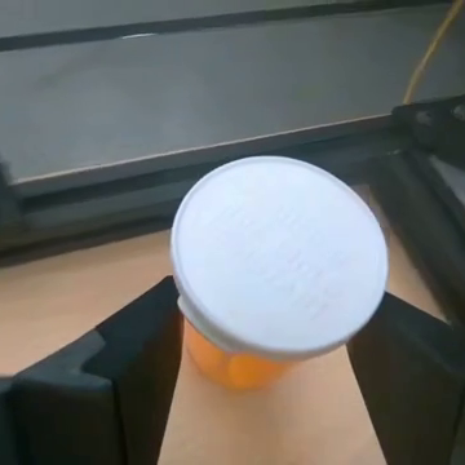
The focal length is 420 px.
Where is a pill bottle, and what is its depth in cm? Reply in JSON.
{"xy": [277, 271], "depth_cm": 8.2}
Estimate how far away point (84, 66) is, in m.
1.402
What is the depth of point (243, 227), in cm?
8.6
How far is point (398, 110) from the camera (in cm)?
17.7
